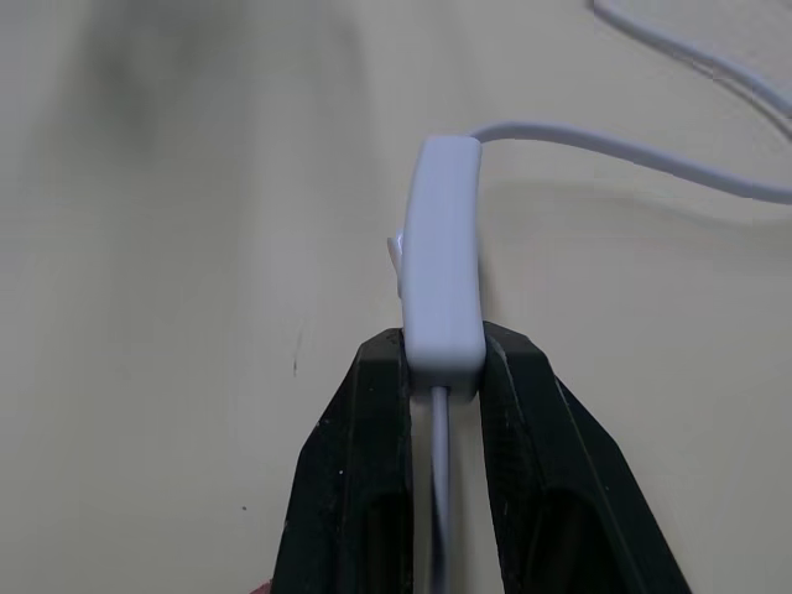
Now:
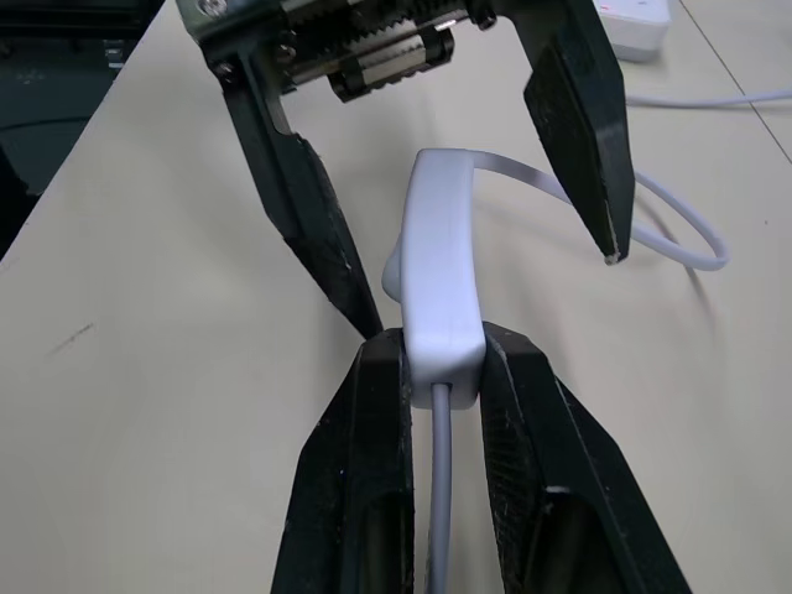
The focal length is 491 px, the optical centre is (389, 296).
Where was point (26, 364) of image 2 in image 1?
out of view
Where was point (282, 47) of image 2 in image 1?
moved
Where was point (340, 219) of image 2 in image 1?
moved
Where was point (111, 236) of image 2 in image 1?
out of view
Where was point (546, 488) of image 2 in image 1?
on the gripper
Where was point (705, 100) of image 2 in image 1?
out of view
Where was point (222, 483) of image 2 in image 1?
[64, 396]
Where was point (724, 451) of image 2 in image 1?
[718, 310]
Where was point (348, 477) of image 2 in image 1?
on the gripper
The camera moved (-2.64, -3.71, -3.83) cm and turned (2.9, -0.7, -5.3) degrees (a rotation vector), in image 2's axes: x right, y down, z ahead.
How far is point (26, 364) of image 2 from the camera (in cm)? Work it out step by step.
Same point in image 1: out of view, so can't triangulate
Estimated depth ≈ 17.4 cm
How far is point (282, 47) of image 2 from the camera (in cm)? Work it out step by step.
Same point in image 1: it moved, so can't triangulate
Estimated depth ≈ 12.1 cm
